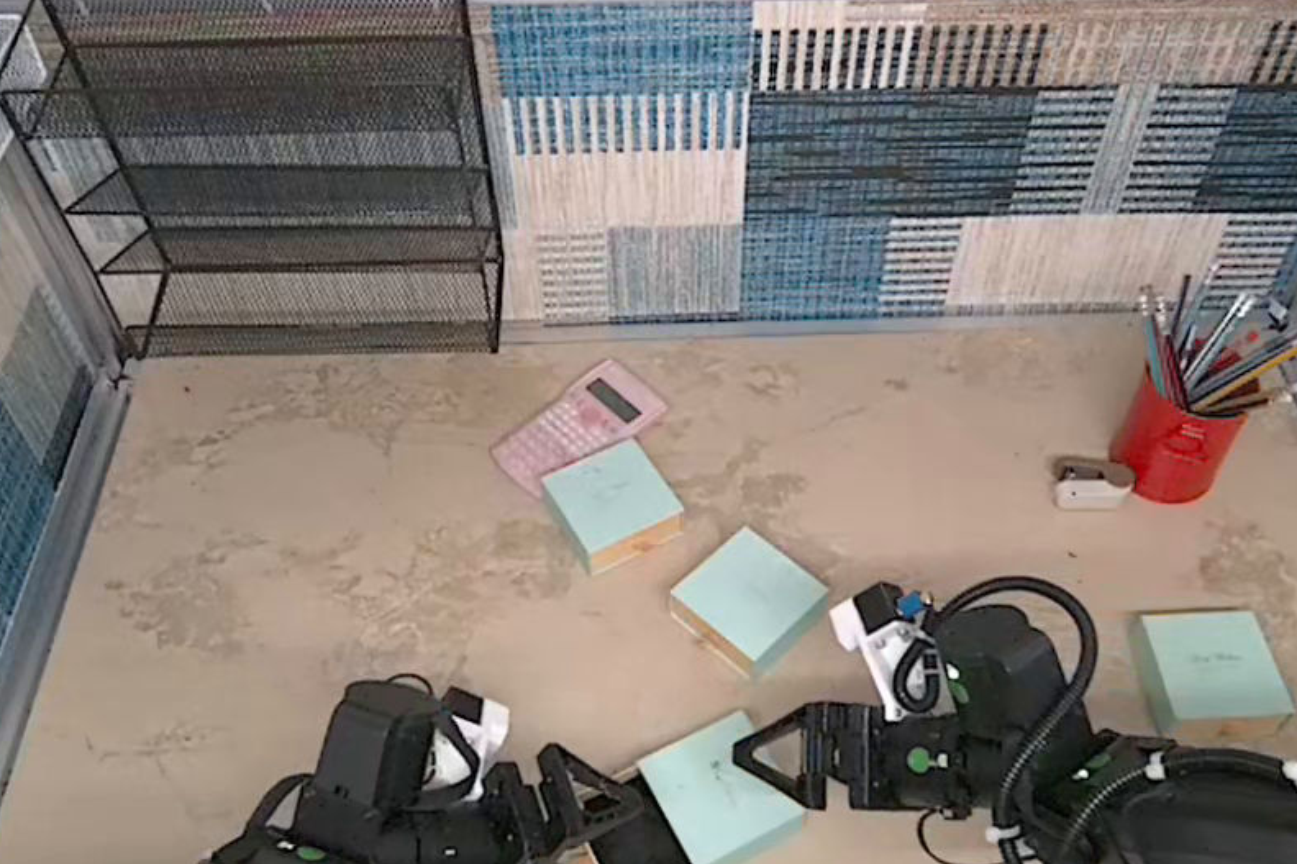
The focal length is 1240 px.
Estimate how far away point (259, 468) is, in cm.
113.6
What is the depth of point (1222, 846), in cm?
59.5
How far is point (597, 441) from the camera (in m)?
1.119
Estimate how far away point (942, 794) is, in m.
0.772
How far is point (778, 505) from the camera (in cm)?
109.8
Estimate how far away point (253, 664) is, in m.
1.004
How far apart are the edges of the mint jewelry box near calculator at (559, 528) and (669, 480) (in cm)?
10.2
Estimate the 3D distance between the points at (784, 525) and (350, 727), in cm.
48.6
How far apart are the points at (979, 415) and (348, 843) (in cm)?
72.5
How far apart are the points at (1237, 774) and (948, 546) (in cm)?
46.8
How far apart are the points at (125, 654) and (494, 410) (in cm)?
37.9
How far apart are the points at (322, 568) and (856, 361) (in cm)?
53.6
